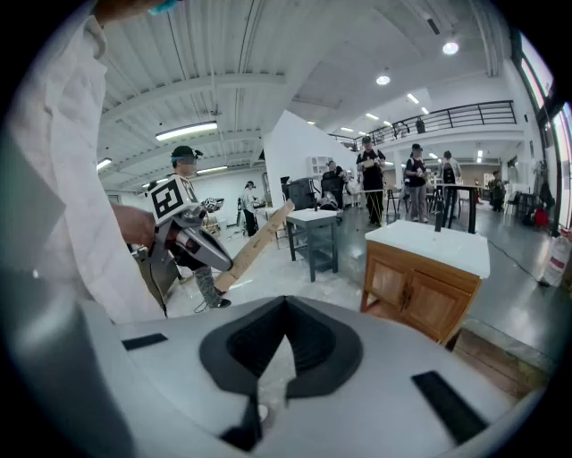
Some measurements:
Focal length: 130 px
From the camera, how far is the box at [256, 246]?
Its depth is about 24.0 centimetres.
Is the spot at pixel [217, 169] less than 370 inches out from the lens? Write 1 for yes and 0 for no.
1
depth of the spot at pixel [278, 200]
Close to 313.3 centimetres.
